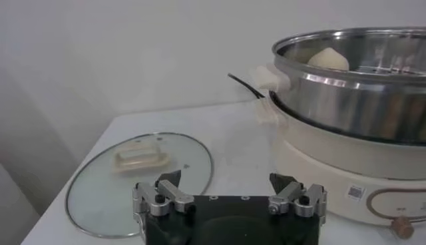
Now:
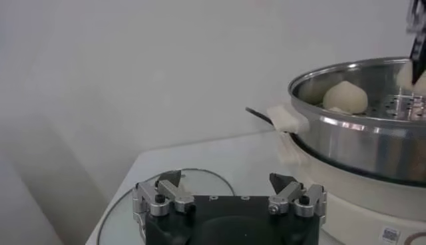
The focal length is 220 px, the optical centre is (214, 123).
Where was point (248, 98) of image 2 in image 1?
[231, 65]
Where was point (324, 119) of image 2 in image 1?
[307, 76]
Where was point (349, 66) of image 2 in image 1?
[334, 34]
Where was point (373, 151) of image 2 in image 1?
[351, 108]
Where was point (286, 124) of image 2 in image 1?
[266, 81]
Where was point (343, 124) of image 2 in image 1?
[325, 80]
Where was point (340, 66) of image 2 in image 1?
[325, 33]
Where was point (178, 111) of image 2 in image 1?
[156, 74]
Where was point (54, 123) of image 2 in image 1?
[17, 78]
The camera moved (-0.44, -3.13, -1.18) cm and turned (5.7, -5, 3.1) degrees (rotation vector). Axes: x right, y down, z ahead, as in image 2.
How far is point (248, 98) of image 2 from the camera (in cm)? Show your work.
Match in image 1: (231, 65)
Lens distortion: small
With the camera's turn undone = (231, 65) rotated by (-5.7, 5, -3.1) degrees = (247, 86)
Parallax in y = 86 - 98 = -12 px
Pixels from centre = 86 - 123 = -37 px
Depth = (focal length * move down - pixels from centre * move ahead) / parallax = (220 * (-3.13) - (-37) * (-1.18)) / (-12) = (-688.6 - 43.66) / (-12) = -732.26 / (-12) = 61.0 cm
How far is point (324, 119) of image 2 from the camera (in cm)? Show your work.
Match in image 1: (307, 76)
Lens distortion: small
With the camera's turn undone = (307, 76) rotated by (-5.7, 5, -3.1) degrees = (326, 91)
Parallax in y = 91 - 119 = -28 px
Pixels from centre = 91 - 123 = -32 px
Depth = (focal length * move down - pixels from centre * move ahead) / parallax = (220 * (-3.13) - (-32) * (-1.18)) / (-28) = (-688.6 - 37.76) / (-28) = -726.36 / (-28) = 25.9 cm
